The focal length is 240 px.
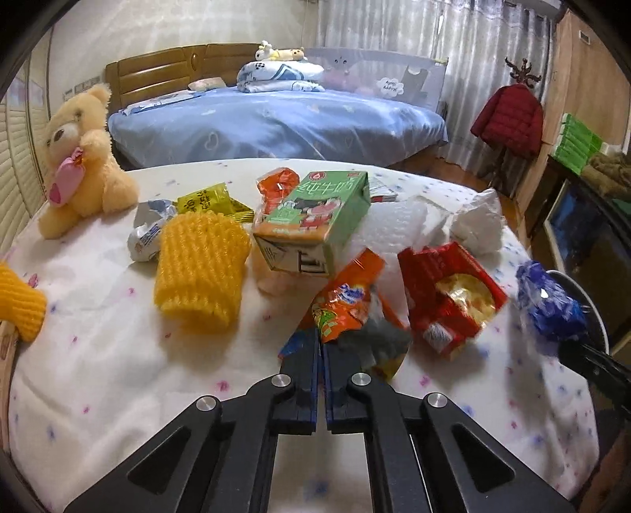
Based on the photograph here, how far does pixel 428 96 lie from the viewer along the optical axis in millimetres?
1360

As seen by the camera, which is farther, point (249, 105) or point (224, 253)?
point (249, 105)

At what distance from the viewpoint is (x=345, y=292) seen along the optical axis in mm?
120

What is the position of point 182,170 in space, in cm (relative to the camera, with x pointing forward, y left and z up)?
(32.7, 22.3, 16.4)

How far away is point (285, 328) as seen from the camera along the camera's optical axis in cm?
15.8

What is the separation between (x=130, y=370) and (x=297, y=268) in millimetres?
134

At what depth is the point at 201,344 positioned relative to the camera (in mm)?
141

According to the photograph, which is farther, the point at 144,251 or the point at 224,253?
the point at 144,251

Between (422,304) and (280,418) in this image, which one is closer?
(280,418)

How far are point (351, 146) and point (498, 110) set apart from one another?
6.230 feet

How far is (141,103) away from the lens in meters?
1.121

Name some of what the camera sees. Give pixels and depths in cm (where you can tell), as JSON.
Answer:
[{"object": "orange snack wrapper", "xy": [347, 300], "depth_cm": 11.7}, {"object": "flowery bench", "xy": [99, 355]}]

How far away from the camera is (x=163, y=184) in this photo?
29.2cm

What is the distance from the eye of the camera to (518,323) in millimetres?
170

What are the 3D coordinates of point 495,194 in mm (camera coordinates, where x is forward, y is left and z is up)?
(202, -189, 82)

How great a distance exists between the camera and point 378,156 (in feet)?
2.570

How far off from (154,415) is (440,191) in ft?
1.408

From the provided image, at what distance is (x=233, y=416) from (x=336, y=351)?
0.050 m
